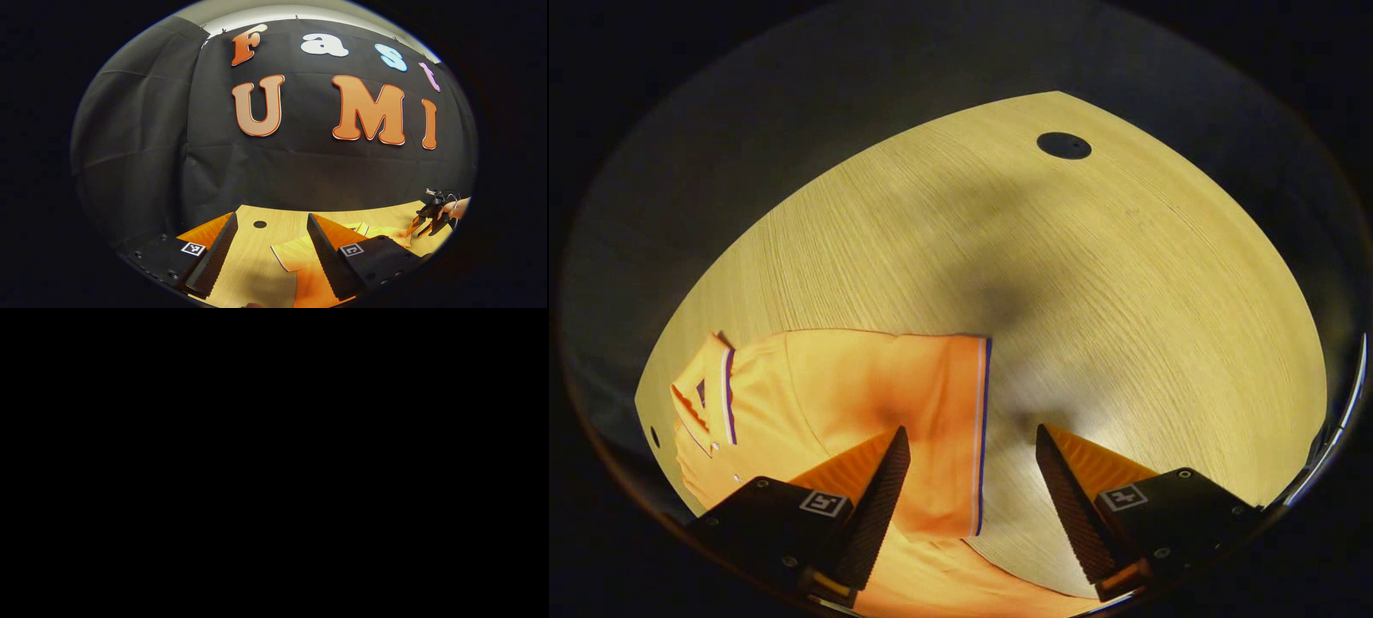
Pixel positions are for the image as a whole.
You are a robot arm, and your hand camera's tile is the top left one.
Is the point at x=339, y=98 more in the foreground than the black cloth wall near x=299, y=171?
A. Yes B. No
A.

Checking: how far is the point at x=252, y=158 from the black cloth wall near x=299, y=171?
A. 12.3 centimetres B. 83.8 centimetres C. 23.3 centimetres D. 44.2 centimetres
C.

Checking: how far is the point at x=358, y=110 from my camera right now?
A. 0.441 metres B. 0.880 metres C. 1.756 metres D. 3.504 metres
A.

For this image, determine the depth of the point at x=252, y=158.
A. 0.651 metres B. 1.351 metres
A.

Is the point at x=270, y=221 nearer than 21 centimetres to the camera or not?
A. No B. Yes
A.

